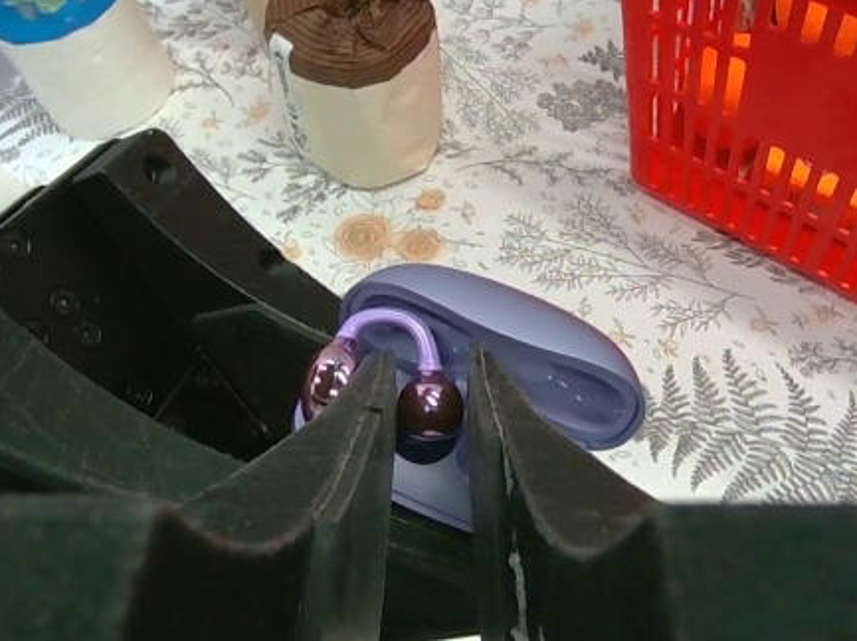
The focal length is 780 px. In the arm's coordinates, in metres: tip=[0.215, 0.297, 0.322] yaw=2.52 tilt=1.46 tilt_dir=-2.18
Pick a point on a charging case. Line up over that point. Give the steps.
Charging case: at (576, 376)
Where the gripper would land: (430, 371)
Gap right in the image ~ 0.028 m
Gap up in the image ~ -0.001 m
Image right, in the arm's axes = (cos(yaw), sin(yaw)) = (cos(2.52), sin(2.52)) = (-0.813, 0.582)
Image up, in the arm's axes = (-sin(yaw), cos(yaw)) = (-0.582, -0.813)
Move = gap right * image right + gap up * image up = 0.028 * (-0.813, 0.582) + (-0.001) * (-0.582, -0.813) = (-0.022, 0.017) m
Goal = tip + move = (0.215, 0.297) + (-0.022, 0.017) = (0.193, 0.314) m
Distance to move = sqrt((-0.022)**2 + 0.017**2) = 0.028 m
Lined up to begin with (within 0.02 m)? 0.028 >= 0.02, so no
